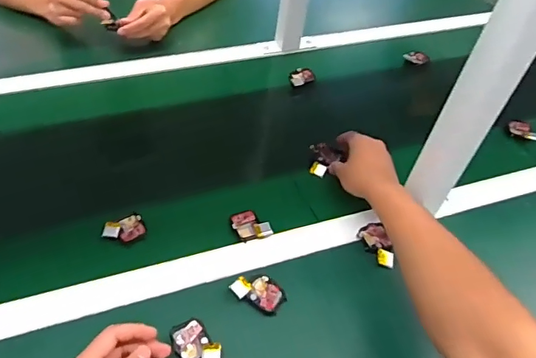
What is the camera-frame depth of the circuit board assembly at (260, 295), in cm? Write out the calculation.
Edge pixels: (236, 279), (281, 304)
Actual size across the line of sight ≈ 6.1 cm
Size in pixels = √((281 − 236)² + (304 − 279)²) = 51 px
Focal length ≈ 460 px
Distance from the camera = focal length × actual size ÷ size in pixels = 460 × 6.1 ÷ 51 = 55.0 cm
